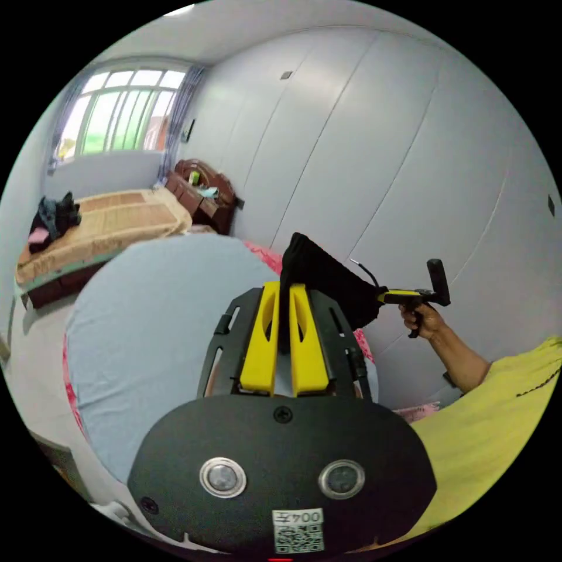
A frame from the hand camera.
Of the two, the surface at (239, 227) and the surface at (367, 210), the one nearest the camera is the surface at (367, 210).
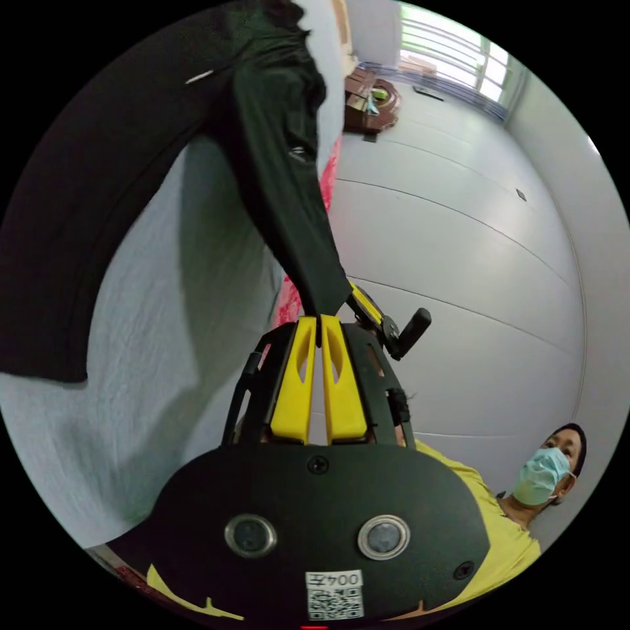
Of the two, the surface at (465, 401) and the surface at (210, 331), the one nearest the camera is the surface at (210, 331).
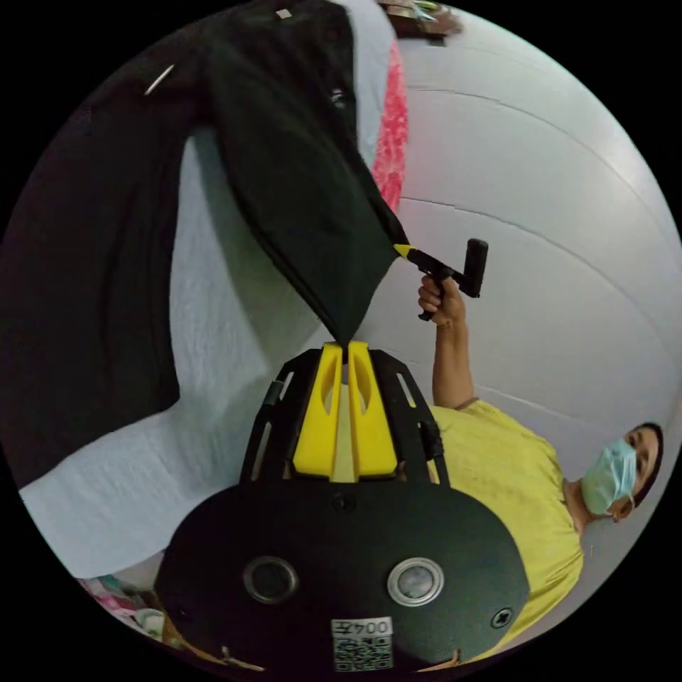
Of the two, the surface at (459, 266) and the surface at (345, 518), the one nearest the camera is the surface at (345, 518).
